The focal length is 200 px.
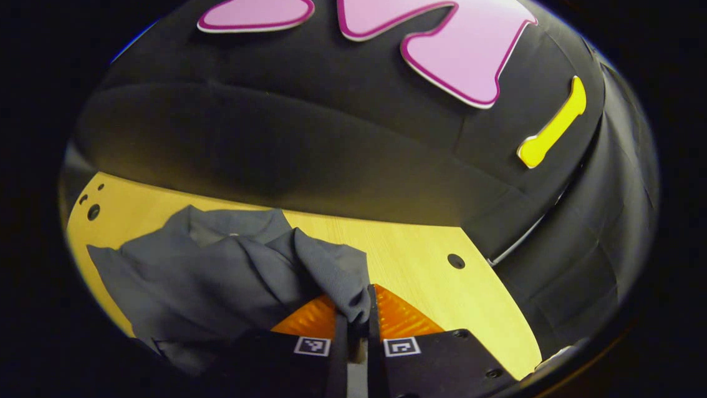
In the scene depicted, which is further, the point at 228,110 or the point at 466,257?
the point at 466,257

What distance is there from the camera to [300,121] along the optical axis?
194 millimetres

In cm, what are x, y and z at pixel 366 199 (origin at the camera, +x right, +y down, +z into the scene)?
(2.2, 0.1, 33.2)

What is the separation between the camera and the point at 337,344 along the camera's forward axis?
2.59 inches

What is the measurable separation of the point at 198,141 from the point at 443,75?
0.981 feet

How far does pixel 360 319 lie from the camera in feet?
0.300

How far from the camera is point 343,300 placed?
105 mm

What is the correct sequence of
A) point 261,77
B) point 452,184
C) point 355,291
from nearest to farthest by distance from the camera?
point 355,291, point 261,77, point 452,184

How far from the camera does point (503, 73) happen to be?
0.476 ft

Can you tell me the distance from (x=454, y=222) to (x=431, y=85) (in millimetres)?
402

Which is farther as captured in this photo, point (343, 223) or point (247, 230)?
point (343, 223)

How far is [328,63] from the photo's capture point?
14.3 cm

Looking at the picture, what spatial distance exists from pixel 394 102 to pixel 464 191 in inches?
10.17

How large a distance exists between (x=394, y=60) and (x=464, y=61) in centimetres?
8.0

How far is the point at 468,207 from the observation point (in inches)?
15.94

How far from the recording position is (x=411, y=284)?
0.300 m

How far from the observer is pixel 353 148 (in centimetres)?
23.6

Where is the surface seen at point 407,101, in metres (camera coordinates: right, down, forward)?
(0.058, -0.119, 0.188)

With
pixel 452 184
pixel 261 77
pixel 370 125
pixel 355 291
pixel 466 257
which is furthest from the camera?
pixel 466 257

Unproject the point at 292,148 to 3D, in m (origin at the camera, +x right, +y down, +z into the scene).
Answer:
(-0.073, -0.067, 0.222)

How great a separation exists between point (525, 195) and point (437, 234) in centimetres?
28.9

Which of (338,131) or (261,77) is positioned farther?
(338,131)

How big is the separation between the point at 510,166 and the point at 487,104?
0.200 m
